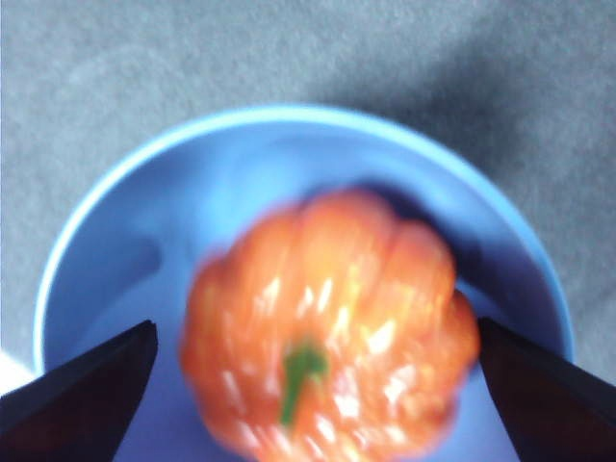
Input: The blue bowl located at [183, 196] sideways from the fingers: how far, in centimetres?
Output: Left: 4.1 cm.
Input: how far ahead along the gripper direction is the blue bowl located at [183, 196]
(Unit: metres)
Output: ~0.021 m.
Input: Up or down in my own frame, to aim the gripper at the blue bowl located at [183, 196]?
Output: Up.
